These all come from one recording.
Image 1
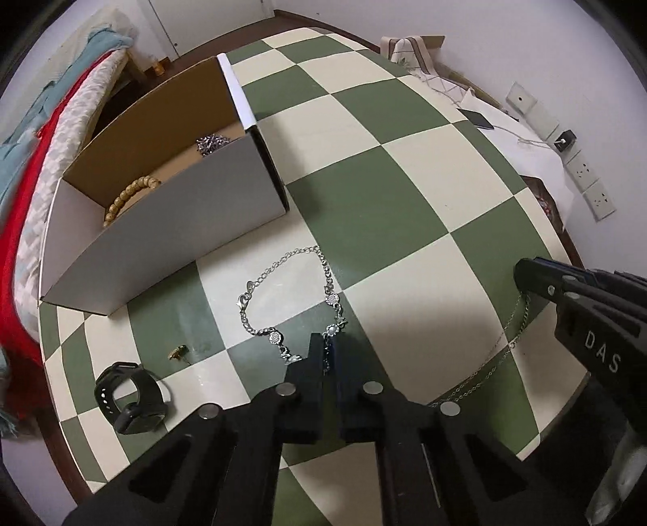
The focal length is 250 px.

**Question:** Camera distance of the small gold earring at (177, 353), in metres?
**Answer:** 0.127 m

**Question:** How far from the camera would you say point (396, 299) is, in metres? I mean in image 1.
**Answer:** 0.130 m

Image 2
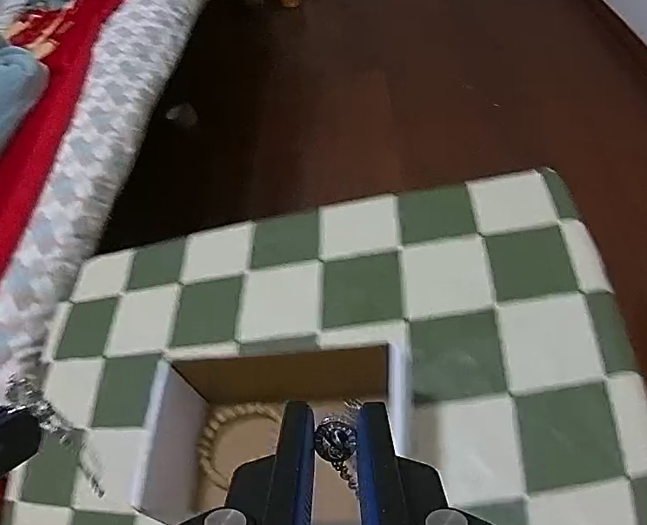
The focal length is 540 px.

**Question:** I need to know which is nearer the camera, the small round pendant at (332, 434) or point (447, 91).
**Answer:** the small round pendant at (332, 434)

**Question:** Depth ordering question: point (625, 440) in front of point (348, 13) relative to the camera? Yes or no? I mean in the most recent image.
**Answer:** yes

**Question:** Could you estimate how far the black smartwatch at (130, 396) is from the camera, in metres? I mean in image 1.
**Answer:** 0.125 m

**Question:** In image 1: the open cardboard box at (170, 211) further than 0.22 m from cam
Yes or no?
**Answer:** no

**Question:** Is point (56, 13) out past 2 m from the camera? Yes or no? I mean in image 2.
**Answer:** no

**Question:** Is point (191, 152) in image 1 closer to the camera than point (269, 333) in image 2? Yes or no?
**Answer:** yes

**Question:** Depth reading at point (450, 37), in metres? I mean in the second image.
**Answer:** 1.549 m

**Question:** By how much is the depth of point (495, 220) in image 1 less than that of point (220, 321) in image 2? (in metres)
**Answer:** 0.350 m

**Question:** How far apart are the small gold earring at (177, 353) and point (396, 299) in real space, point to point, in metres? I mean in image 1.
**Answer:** 0.134 m

